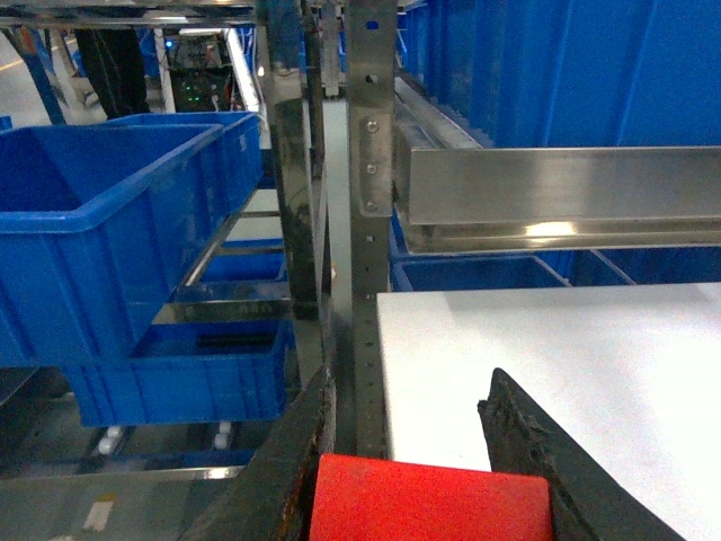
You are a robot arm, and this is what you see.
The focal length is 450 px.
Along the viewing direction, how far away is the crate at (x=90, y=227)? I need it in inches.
Approx. 15.2 in
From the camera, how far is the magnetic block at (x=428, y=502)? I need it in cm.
Approx. 6.6 cm
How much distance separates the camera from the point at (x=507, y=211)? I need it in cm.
Approx. 41.6 cm
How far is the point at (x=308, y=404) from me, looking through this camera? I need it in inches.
Approx. 3.2 in
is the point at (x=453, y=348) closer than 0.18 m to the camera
No
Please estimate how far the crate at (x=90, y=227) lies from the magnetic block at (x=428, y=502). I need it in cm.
Approx. 41.3 cm
